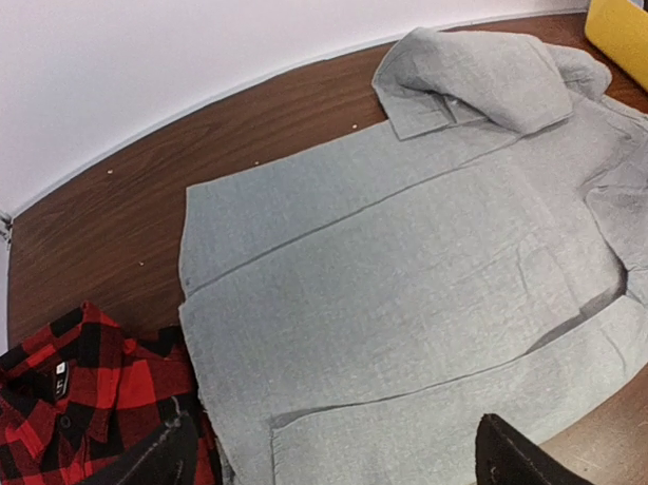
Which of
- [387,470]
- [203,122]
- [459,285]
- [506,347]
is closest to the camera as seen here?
[387,470]

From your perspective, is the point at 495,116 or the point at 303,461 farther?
the point at 495,116

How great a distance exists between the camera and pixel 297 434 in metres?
0.232

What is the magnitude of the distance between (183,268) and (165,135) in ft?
0.655

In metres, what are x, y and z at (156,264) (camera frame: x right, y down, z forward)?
(-0.165, 0.020, 0.324)

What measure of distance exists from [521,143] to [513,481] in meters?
0.351

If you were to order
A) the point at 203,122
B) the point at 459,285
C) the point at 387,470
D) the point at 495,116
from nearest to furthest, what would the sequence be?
1. the point at 387,470
2. the point at 459,285
3. the point at 495,116
4. the point at 203,122

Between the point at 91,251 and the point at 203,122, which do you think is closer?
the point at 91,251

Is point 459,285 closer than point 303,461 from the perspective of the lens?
No

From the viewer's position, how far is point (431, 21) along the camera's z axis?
457 mm

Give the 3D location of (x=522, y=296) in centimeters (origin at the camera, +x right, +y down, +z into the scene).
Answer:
(16.6, 4.4, 26.2)

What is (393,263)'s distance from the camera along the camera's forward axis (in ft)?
0.957

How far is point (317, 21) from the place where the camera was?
1.335 feet

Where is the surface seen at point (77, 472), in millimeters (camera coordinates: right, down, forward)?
(-203, 185, 199)

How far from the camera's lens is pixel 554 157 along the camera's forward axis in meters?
0.317

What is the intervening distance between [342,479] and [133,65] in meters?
0.480

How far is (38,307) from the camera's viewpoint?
0.323m

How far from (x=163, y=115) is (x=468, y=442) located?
50.2cm

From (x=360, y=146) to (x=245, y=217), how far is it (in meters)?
0.136

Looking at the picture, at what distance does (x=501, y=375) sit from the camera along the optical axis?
9.35 inches

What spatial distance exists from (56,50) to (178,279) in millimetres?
309

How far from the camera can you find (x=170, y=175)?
373 millimetres

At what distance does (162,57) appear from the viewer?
365mm
